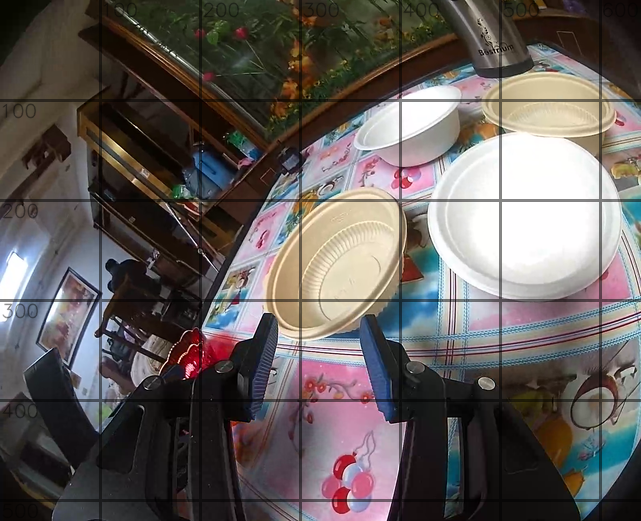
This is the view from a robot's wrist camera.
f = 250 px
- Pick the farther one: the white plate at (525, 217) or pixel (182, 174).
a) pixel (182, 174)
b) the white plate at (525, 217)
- a)
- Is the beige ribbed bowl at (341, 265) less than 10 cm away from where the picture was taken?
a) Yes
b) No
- b)
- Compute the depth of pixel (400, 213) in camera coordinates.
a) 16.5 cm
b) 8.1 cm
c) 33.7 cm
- a)
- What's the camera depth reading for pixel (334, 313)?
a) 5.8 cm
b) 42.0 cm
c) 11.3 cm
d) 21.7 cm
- d)
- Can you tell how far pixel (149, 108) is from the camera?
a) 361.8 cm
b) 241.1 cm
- b)
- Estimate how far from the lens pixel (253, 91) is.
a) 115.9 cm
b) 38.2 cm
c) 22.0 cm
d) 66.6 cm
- a)
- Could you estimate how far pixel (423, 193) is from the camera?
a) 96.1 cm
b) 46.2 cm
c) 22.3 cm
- c)
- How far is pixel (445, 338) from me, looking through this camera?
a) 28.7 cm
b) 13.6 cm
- b)
